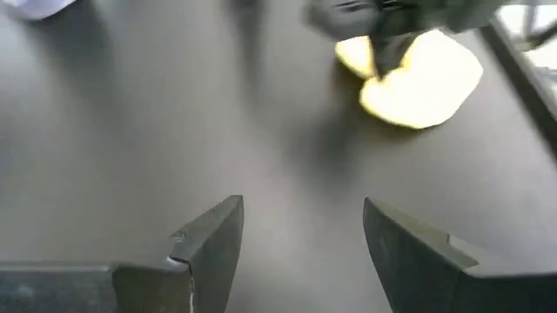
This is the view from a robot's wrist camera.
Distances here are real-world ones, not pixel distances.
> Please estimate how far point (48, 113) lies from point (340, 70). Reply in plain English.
Measured in 3D, the distance from point (48, 113) to point (340, 70) is 33.7 centimetres.
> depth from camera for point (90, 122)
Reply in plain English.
The camera is separated from point (90, 122) by 29.6 centimetres.
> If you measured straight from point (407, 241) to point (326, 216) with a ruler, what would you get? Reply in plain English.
Taking depth into account, point (407, 241) and point (326, 216) are 20.5 centimetres apart.
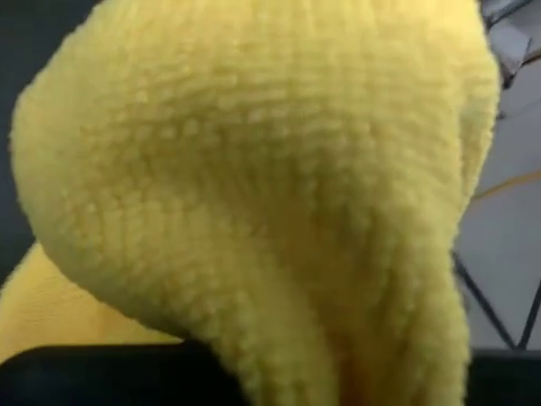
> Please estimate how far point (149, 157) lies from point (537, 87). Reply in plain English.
Measured in 3D, the distance from point (149, 157) to point (537, 87) is 327.2 centimetres.
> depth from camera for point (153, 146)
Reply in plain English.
The camera is separated from point (153, 146) by 6.1 centimetres.
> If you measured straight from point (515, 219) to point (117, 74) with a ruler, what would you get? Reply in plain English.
Taking depth into account, point (515, 219) and point (117, 74) are 277.8 centimetres apart.
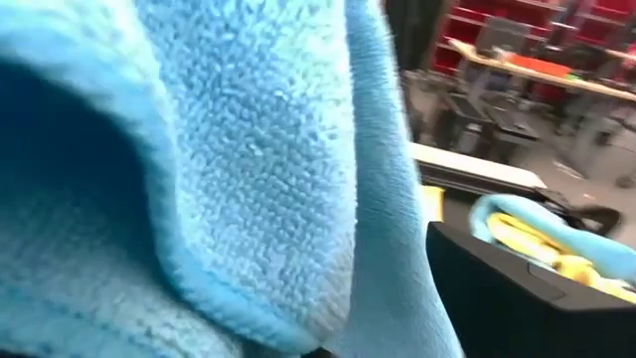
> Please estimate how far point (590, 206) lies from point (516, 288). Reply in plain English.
Measured in 3D, the distance from point (590, 206) to point (516, 288) is 64.2 centimetres.
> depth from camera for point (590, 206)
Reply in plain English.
The camera is separated from point (590, 206) by 54.6 centimetres.
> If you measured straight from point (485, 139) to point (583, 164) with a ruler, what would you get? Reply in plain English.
Taking depth into account, point (485, 139) and point (583, 164) are 177.7 centimetres apart.
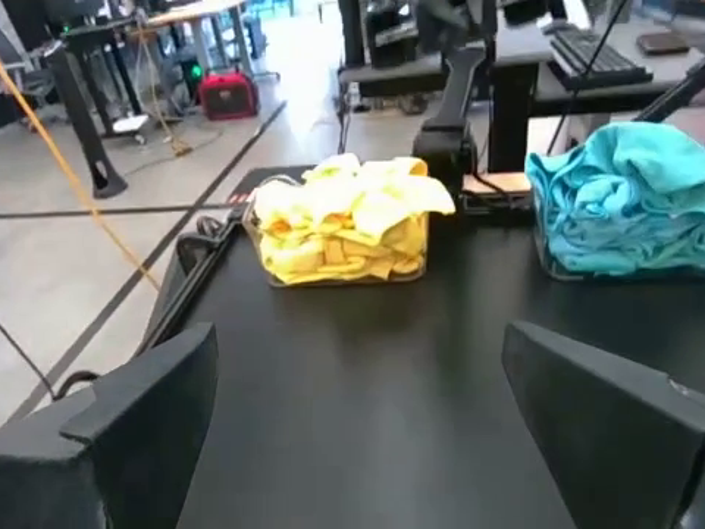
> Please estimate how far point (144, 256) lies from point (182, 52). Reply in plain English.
Measured in 3D, the distance from point (144, 256) to point (182, 52) is 309.5 centimetres.
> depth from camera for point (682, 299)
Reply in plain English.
The camera is separated from point (682, 299) by 57.1 centimetres.
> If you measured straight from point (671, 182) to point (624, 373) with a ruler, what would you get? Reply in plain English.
Taking depth into account, point (671, 182) and point (624, 373) are 52.4 centimetres apart.
